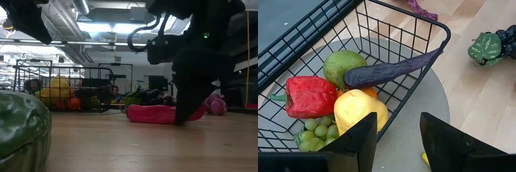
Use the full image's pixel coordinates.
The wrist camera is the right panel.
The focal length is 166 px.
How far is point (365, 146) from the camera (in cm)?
7.0
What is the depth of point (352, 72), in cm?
27.2
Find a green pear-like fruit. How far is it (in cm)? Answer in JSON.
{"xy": [342, 64], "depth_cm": 28.9}
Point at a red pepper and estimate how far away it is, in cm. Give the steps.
Position in the image: (309, 96)
Edge pixels: (270, 97), (335, 97)
Apparent span = 335 - 270 = 65 px
True span ≈ 10.3 cm
Depth = focal length × true span / apparent span = 166 × 10.3 / 65 = 26.3 cm
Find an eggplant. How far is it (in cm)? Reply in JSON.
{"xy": [391, 71], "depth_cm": 27.7}
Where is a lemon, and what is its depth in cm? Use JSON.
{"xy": [358, 108], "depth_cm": 20.3}
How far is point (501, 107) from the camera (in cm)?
29.4
